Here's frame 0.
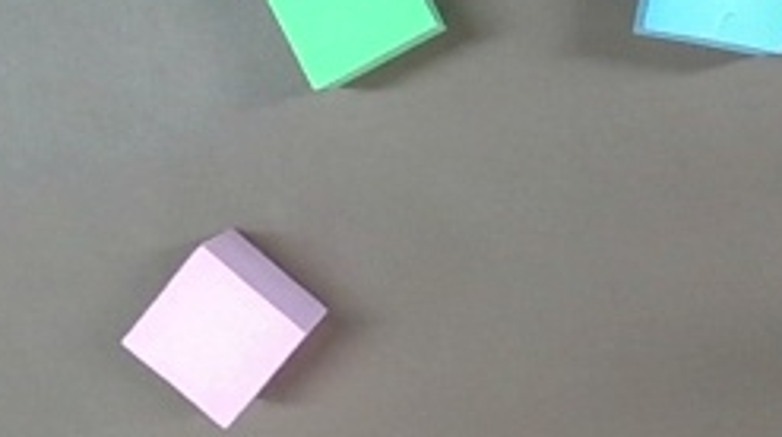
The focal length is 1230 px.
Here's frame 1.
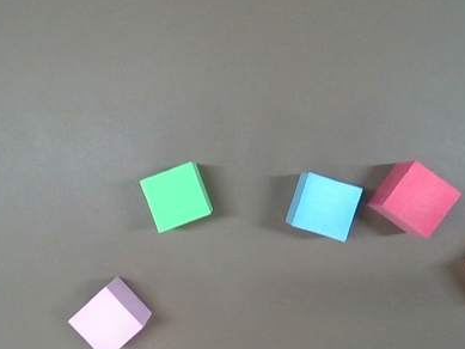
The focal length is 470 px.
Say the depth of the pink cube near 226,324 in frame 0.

approximately 54.8 cm

